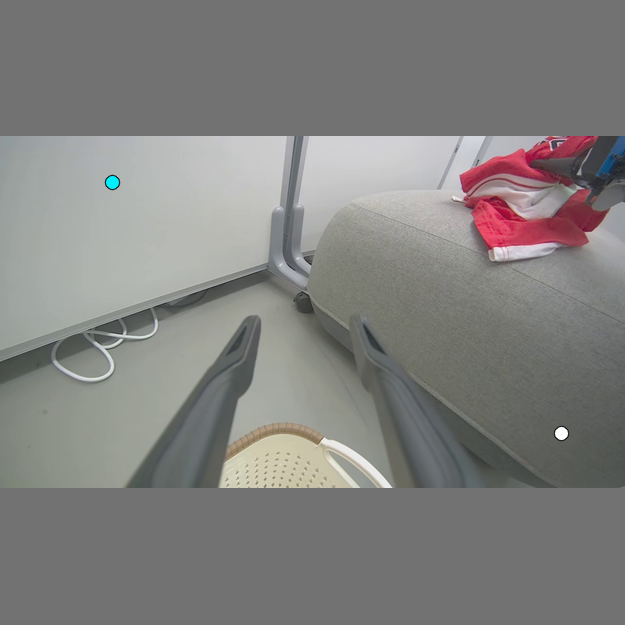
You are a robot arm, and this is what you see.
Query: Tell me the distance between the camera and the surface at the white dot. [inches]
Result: 10.5 in, roughly.
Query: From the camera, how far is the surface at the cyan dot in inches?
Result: It's about 14.0 in away.
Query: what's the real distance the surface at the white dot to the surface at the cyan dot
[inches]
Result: Roughly 27.9 in.
